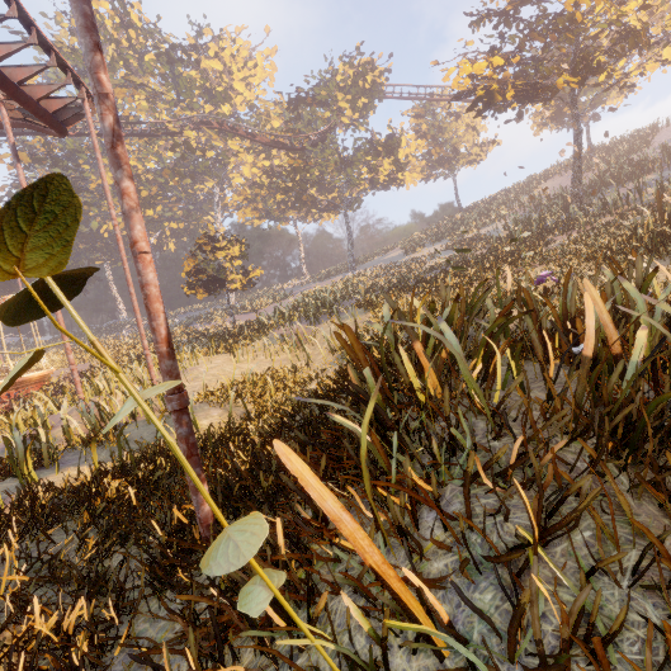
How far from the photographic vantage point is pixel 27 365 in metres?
1.09

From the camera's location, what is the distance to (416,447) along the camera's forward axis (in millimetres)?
2928

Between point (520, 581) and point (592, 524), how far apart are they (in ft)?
1.60

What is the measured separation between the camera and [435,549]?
1.88 metres

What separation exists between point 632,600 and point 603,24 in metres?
22.2

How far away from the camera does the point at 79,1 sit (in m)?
3.36

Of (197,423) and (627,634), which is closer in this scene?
(627,634)

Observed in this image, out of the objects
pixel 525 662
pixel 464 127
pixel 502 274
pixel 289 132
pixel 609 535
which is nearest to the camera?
pixel 525 662

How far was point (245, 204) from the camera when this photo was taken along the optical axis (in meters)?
55.4

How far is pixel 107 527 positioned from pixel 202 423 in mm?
4334

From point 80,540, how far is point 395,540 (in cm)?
478

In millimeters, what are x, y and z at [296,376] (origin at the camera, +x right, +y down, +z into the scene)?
(-1234, 1277, 12590)

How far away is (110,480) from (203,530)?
12.9ft

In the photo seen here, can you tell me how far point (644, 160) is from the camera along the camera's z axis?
27.1 m

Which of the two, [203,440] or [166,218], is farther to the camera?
[166,218]

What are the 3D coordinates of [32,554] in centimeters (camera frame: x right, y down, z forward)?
(-367, 266, 480)

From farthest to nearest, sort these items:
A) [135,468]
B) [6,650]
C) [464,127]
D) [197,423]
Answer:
[464,127] → [197,423] → [135,468] → [6,650]

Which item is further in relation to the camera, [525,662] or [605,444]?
[605,444]

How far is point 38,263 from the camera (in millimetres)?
944

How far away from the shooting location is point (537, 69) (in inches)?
669

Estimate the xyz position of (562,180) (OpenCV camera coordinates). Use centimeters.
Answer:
(2229, -1516, 4057)

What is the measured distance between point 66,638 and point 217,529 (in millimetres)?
1396

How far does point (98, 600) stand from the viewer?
3849 millimetres
